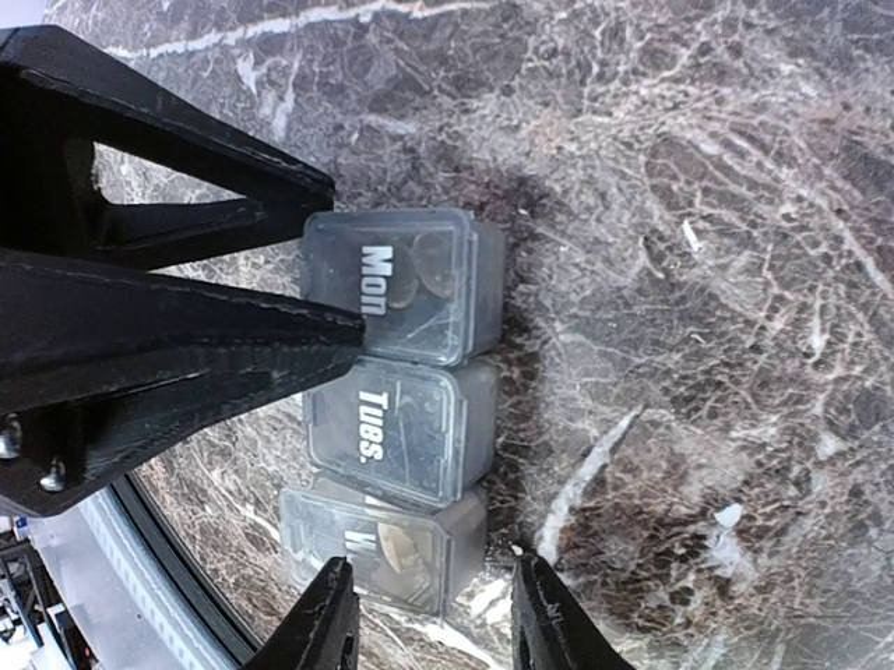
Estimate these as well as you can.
Estimate the pill box near (421, 271)'s real width, not how big it looks in the image. (in metres) Tell me briefly.
Answer:
0.027 m
Give an estimate of the overall length of the pill box near (421, 271). (in metres) Answer in a sentence.
Answer:
I'd guess 0.041 m.
The pill box near (421, 271) — depth (metres)? Answer in a sentence.
Answer:
It's roughly 0.083 m from the lens.
